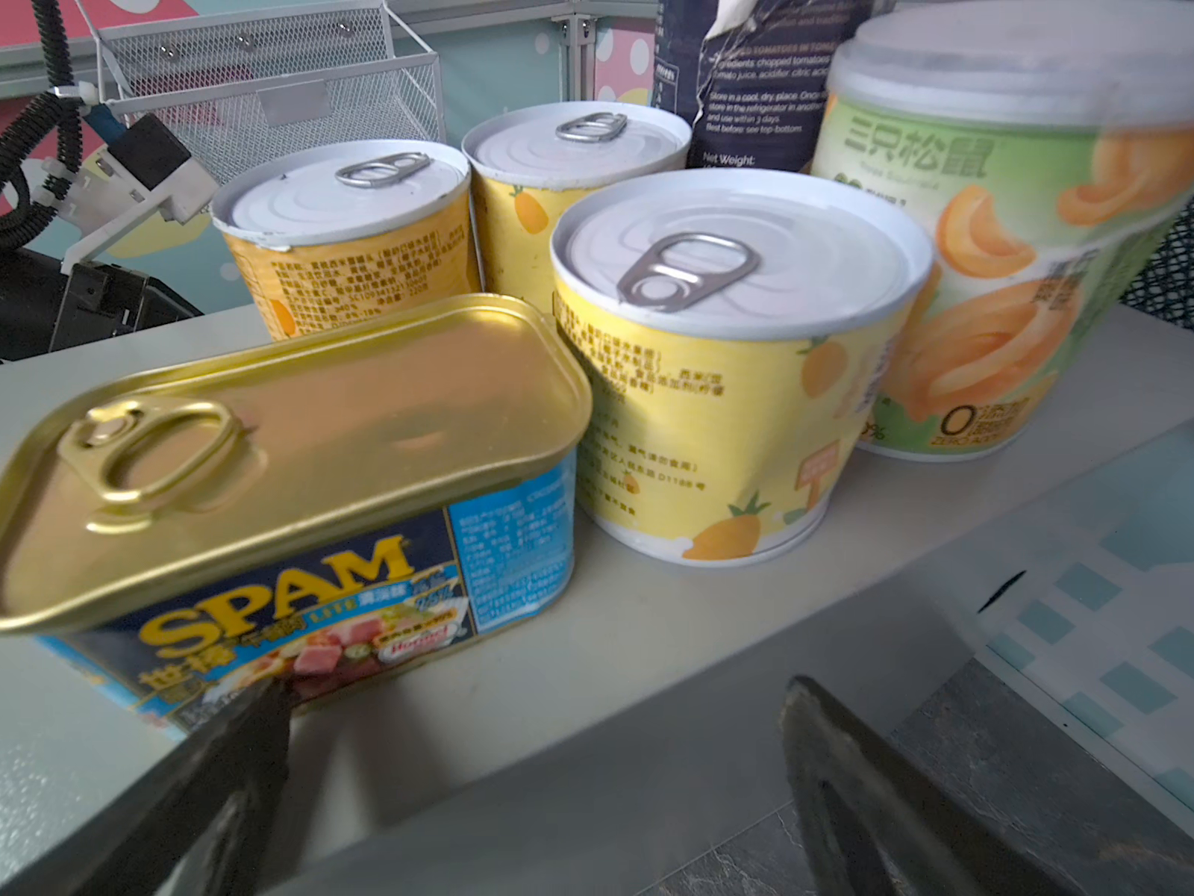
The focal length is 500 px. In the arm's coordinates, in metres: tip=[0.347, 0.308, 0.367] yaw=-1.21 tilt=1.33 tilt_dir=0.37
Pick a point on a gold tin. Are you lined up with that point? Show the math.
Gold tin: at (299, 508)
Where the gripper would land if lowered vertically: (529, 731)
Offset right in the picture ≈ -0.034 m
Offset up in the picture ≈ 0.013 m
Picture right, in the arm's axes = (cos(yaw), sin(yaw)) = (cos(-1.21), sin(-1.21)) = (0.353, -0.936)
Picture up, in the arm's axes = (-sin(yaw), cos(yaw)) = (0.936, 0.353)
Move = offset right × picture right + offset up × picture up = -0.034 × (0.353, -0.936) + 0.013 × (0.936, 0.353) = (0.000, 0.036) m
Target = tip + move = (0.347, 0.308) + (0.000, 0.036) = (0.347, 0.344) m
Distance to move = √(0.000² + 0.036²) = 0.036 m
Lined up (within 0.02 m)? 0.036 ≥ 0.02, so no
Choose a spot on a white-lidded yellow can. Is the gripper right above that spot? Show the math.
White-lidded yellow can: at (736, 281)
Where the gripper would land if lowered vertically: (529, 731)
Offset right in the picture ≈ 0.042 m
Offset up in the picture ≈ 0.050 m
Picture right, in the arm's axes = (cos(yaw), sin(yaw)) = (cos(-1.21), sin(-1.21)) = (0.353, -0.936)
Picture up, in the arm's axes = (-sin(yaw), cos(yaw)) = (0.936, 0.353)
Move = offset right × picture right + offset up × picture up = 0.042 × (0.353, -0.936) + 0.050 × (0.936, 0.353) = (0.062, -0.022) m
Target = tip + move = (0.347, 0.308) + (0.062, -0.022) = (0.409, 0.286) m
Distance to move = √(0.062² + (-0.022)²) = 0.066 m
Lined up (within 0.02 m)? 0.066 ≥ 0.02, so no
